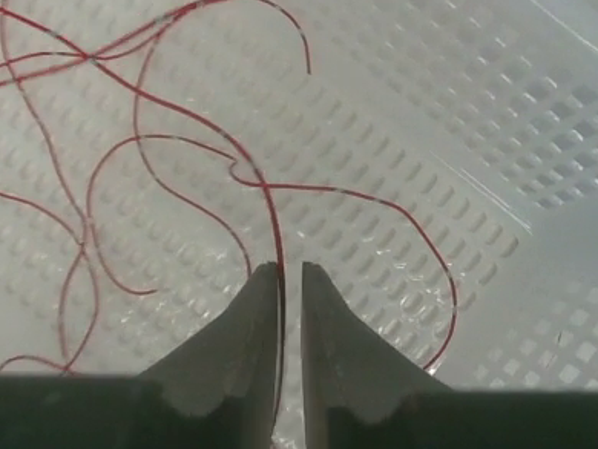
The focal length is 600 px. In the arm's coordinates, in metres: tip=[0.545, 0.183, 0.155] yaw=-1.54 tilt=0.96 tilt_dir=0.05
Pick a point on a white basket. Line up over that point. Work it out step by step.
White basket: pixel (597, 207)
Where the gripper would land: (296, 278)
Offset right in the picture: about 0.120 m
Offset up in the picture: about 0.028 m
Picture right, in the arm's axes = (cos(yaw), sin(yaw)) = (cos(-1.54), sin(-1.54)) = (0.031, -1.000)
Picture up, in the arm's axes = (-sin(yaw), cos(yaw)) = (1.000, 0.031)
Move = offset right * picture right + offset up * picture up = 0.120 * (0.031, -1.000) + 0.028 * (1.000, 0.031) = (0.032, -0.119) m
Goal = tip + move = (0.545, 0.183) + (0.032, -0.119) = (0.577, 0.064) m
Length of the move = sqrt(0.032^2 + (-0.119)^2) = 0.123 m
Lined up already (within 0.02 m)? 0.123 >= 0.02, so no
